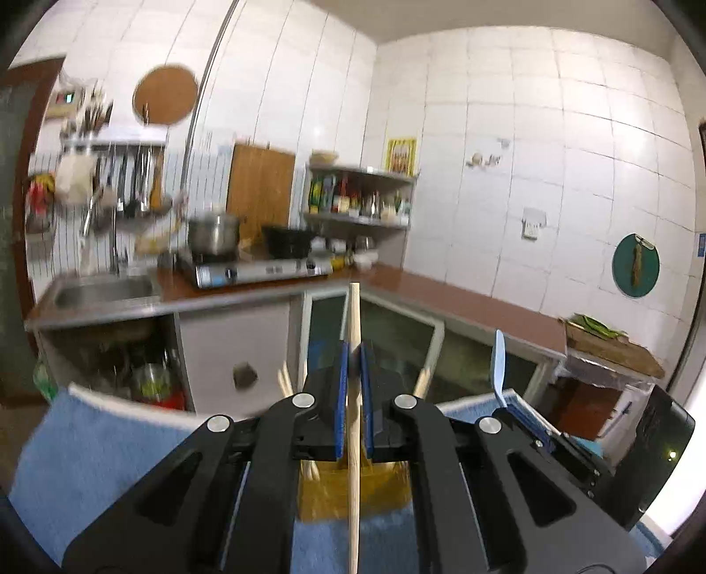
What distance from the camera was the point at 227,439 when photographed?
60 millimetres

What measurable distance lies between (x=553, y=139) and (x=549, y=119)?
13.3 centimetres

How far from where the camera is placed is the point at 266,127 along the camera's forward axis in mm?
1411

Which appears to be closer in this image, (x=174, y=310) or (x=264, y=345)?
(x=174, y=310)

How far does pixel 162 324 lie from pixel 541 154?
2.081 metres

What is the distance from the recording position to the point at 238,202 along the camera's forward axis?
141.8 cm

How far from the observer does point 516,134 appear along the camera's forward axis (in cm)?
125.7

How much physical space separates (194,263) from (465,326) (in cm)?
113.8

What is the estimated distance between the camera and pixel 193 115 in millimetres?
1049

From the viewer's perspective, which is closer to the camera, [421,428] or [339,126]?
[421,428]

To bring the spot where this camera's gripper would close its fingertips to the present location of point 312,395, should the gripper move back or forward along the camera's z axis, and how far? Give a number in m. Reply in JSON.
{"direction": "back", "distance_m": 0.049}

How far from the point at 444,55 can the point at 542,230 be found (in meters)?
1.456

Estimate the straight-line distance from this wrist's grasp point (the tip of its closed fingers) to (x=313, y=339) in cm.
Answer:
130.0

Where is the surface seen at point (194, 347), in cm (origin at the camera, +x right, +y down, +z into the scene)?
(-62.0, 26.0, 92.0)

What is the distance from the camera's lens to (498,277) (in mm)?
1470

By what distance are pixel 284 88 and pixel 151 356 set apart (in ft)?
5.679

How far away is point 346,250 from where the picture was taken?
1951mm

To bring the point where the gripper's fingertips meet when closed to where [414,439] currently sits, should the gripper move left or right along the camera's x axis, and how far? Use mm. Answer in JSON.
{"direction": "right", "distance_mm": 17}

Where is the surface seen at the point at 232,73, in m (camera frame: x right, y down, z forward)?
(-0.687, -1.187, 1.111)

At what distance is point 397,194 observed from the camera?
6.050ft

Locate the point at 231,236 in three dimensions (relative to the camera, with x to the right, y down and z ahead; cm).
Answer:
(-52.3, -19.6, 108.5)

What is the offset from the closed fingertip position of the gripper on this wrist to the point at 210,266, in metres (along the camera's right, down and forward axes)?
(-0.554, -0.093, 0.828)

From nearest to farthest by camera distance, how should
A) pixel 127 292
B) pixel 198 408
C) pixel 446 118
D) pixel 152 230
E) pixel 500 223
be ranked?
pixel 127 292, pixel 198 408, pixel 152 230, pixel 500 223, pixel 446 118

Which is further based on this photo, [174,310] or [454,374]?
[454,374]

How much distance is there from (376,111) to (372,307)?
5.251 feet

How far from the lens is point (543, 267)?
127.5 cm

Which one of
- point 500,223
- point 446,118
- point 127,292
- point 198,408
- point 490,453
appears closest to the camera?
point 490,453
